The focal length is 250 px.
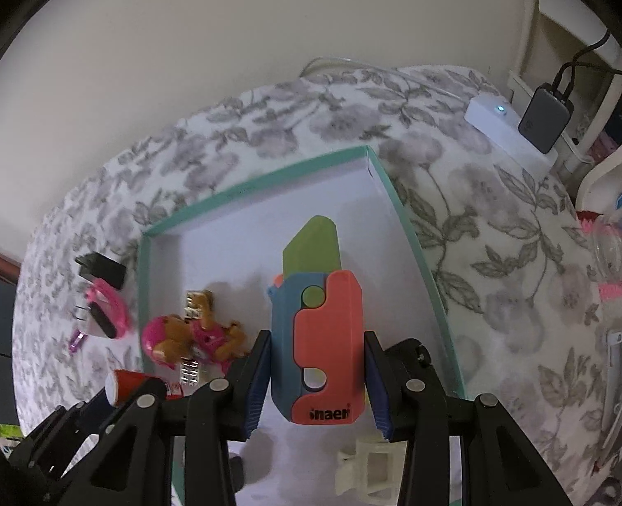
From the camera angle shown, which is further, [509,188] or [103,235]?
[103,235]

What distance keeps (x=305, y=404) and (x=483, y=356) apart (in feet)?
0.47

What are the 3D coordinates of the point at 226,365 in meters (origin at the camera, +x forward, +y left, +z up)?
(0.161, 0.061, -0.079)

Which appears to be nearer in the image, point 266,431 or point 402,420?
point 402,420

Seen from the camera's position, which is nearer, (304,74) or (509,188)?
(509,188)

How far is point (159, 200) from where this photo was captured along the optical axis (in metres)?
0.27

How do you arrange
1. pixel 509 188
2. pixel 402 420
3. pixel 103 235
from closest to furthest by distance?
pixel 402 420, pixel 509 188, pixel 103 235

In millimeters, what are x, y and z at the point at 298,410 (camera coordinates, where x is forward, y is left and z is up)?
(94, 6, -67)

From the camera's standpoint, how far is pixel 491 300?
15.9 cm

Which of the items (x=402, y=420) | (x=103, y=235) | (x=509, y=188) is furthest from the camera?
(x=103, y=235)

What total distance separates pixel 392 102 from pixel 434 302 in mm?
239

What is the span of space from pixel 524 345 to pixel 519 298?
0.04 meters

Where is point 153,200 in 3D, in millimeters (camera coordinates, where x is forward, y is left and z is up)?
(275, 201, 71)

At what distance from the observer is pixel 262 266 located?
0.674ft

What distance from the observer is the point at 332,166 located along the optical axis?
211 mm

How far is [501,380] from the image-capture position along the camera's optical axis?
0.13 m

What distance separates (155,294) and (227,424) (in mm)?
196

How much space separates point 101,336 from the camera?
0.20 meters

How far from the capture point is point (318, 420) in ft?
0.30

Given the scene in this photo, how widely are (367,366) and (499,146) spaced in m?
0.28

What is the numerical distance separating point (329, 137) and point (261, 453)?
0.30 meters

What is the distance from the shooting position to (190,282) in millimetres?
215

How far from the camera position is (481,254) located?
6.87 inches
